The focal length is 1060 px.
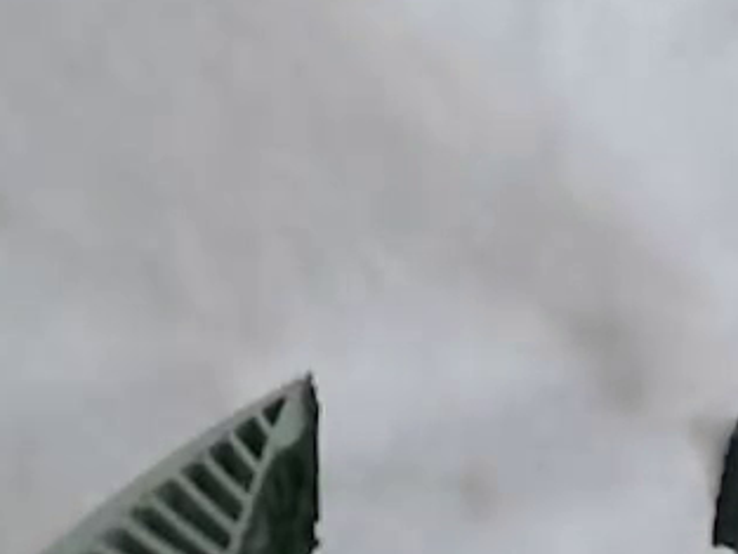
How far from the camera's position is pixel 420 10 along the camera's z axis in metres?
0.124

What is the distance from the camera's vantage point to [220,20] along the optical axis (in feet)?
0.413

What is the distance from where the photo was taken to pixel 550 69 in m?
0.125

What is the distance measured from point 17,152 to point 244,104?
0.029 meters

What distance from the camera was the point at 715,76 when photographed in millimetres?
124

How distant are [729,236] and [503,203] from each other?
28 mm

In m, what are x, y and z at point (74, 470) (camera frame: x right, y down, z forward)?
(-0.039, 0.025, 0.142)

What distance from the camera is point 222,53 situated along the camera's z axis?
0.127 m

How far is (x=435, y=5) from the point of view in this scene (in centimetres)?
12.4

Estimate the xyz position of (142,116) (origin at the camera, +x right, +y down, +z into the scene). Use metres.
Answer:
(-0.028, -0.020, 0.130)

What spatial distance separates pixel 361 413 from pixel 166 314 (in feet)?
0.092

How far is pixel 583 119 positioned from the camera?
0.415 feet

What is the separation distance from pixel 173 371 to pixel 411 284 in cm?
3.3

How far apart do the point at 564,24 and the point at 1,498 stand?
0.312 feet

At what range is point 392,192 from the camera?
0.427ft

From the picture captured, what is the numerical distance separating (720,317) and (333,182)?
0.051 m

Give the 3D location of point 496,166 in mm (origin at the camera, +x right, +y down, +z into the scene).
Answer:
(15, -13, 129)

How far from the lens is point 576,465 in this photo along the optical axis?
138mm
